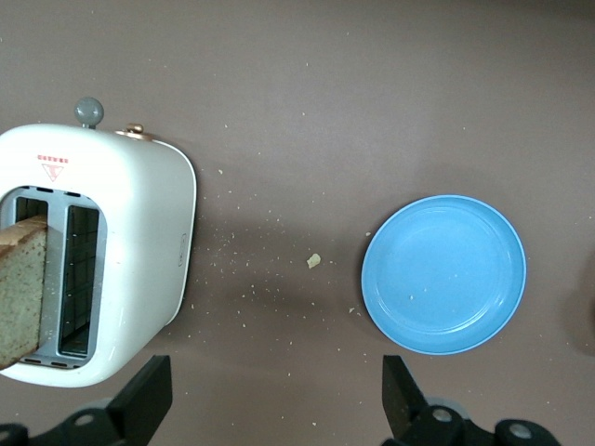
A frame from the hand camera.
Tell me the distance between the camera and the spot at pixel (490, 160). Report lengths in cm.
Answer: 43.8 cm.
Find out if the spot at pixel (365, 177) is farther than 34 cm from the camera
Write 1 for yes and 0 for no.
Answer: 1
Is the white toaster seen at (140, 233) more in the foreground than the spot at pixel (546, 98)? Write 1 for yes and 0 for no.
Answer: 1
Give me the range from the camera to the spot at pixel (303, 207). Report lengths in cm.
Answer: 44.6 cm.
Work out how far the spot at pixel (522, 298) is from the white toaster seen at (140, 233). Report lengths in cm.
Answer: 45.8 cm.
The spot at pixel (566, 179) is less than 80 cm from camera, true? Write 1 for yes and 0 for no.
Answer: 1
